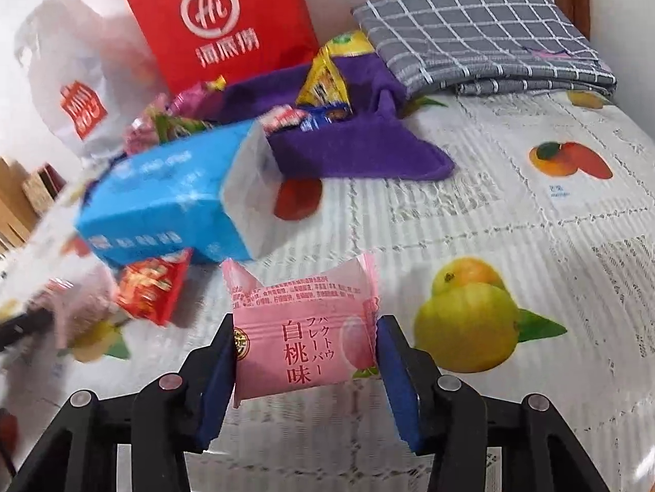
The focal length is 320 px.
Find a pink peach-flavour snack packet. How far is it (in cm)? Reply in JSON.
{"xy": [302, 333], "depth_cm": 10.4}
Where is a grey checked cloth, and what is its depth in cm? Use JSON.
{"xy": [487, 38], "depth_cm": 29.9}
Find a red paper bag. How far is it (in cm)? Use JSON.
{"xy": [220, 5], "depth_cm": 31.6}
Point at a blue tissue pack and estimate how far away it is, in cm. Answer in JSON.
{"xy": [206, 192], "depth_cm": 16.7}
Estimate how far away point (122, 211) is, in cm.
18.6
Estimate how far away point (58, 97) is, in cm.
36.7
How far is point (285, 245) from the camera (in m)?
0.203
